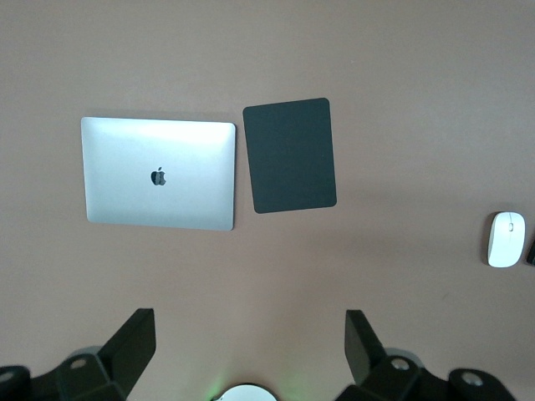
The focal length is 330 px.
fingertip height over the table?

0.484 metres

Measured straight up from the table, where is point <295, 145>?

0.000 metres

